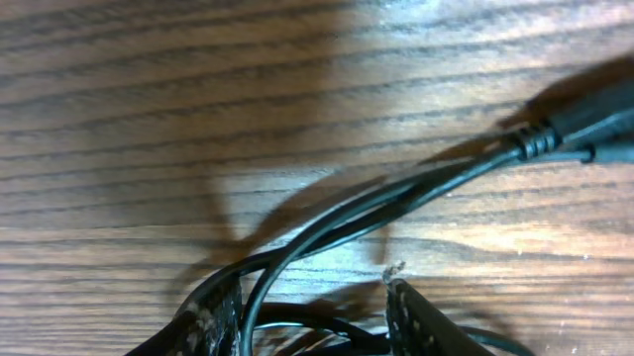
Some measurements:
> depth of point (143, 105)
0.074 meters.
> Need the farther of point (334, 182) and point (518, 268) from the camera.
Point (518, 268).
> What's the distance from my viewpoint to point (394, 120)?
0.079 meters.
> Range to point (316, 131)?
0.080 meters.
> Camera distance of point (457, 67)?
0.074 meters.
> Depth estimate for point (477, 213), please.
0.095 meters.
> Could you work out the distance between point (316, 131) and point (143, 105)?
0.041 meters.
